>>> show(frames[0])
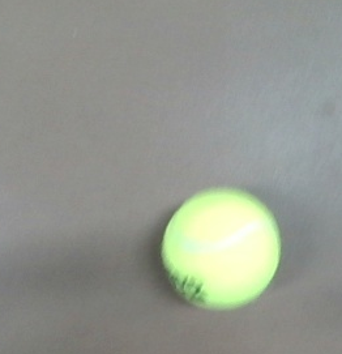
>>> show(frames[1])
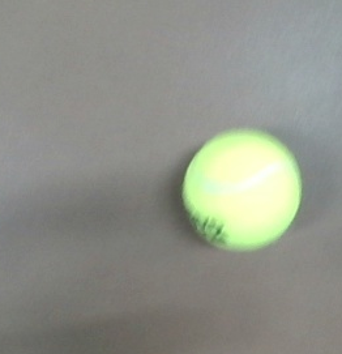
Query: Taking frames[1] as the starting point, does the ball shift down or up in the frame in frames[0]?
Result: down
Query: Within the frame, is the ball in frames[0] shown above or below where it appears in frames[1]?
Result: below
